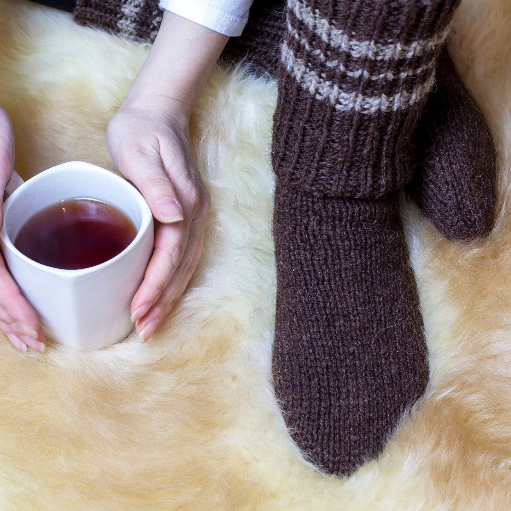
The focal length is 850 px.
the brown knitted wool sock at column 344, row 324 distance to camera	0.561 metres.
the point at column 31, row 60 behind the point at column 351, row 191 (depth)	0.113 metres.
the tea in mug depth (from camera)	0.497 metres.
the point at column 372, row 225 depth from viewpoint	0.569 metres.
the point at column 240, row 150 depth	0.624 metres.
